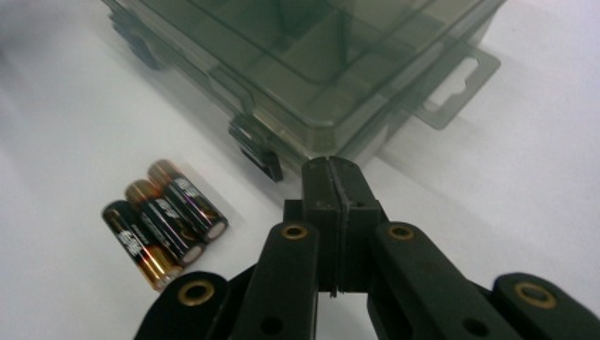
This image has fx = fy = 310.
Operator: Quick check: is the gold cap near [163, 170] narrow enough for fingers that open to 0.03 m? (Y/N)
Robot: Y
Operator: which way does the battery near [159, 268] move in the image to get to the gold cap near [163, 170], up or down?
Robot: Up
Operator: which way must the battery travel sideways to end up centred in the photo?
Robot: Right
